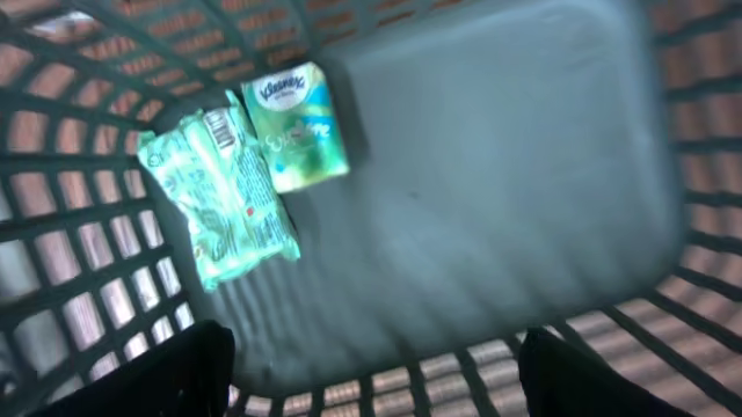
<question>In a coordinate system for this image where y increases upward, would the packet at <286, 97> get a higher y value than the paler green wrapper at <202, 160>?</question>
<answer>yes</answer>
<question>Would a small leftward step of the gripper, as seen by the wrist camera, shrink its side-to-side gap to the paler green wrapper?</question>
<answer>yes</answer>
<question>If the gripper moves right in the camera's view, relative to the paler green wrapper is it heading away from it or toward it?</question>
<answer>away from it</answer>
